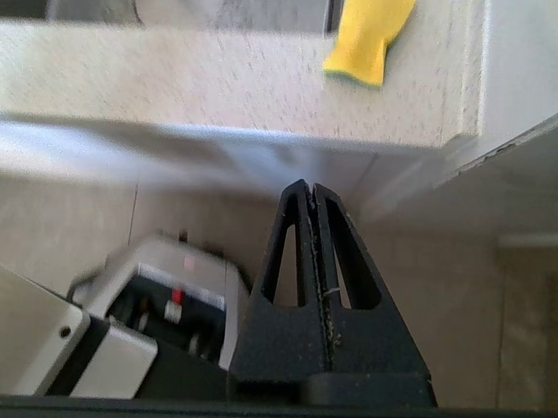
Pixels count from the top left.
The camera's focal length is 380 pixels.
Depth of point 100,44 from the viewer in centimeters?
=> 39.6 cm
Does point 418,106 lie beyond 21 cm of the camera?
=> yes
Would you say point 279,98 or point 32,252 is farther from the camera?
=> point 32,252
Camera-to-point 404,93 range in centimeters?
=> 35.7 cm
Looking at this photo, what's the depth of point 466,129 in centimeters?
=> 31.5 cm
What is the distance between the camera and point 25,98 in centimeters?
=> 40.0 cm
